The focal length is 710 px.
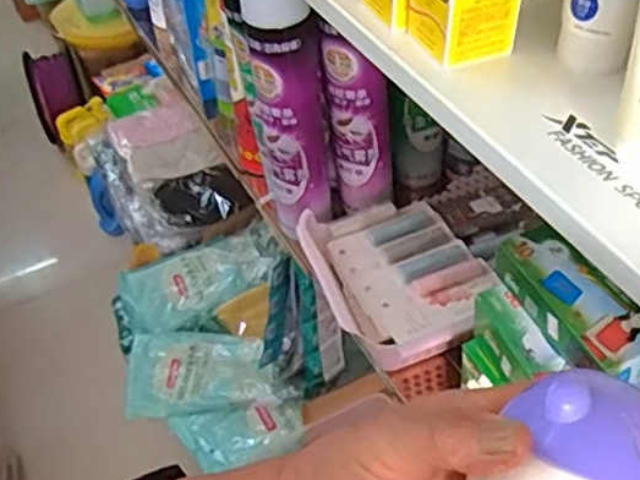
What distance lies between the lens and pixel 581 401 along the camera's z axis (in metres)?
0.24

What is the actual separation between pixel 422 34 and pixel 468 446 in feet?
0.96

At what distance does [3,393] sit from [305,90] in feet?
4.83

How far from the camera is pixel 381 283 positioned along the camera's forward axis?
28.71 inches

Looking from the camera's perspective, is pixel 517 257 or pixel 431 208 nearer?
pixel 517 257

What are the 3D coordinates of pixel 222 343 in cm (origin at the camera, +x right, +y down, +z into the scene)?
(-17.5, 18.5, 129.8)

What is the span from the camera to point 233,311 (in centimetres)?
135.6

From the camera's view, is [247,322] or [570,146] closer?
[570,146]

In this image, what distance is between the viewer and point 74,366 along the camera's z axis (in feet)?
6.21

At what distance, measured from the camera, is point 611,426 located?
0.788 feet

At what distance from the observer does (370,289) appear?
0.73 m

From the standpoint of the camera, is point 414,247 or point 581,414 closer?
point 581,414

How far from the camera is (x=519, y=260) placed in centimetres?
52.7

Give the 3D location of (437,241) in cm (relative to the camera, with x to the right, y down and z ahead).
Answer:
(12.4, 0.2, 74.2)

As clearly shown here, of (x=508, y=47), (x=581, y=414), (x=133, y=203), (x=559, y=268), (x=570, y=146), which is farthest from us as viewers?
(x=133, y=203)

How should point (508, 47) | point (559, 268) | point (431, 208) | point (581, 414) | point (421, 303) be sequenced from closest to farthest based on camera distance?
point (581, 414) < point (508, 47) < point (559, 268) < point (421, 303) < point (431, 208)

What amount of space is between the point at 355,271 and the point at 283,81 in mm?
210

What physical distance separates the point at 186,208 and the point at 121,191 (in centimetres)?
18.7

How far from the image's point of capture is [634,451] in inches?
9.43

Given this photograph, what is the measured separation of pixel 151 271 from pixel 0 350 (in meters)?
0.65

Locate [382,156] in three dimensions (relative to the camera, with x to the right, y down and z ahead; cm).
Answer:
(6.9, -9.3, 77.8)

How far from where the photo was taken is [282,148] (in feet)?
2.42

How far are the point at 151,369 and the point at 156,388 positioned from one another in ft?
0.12
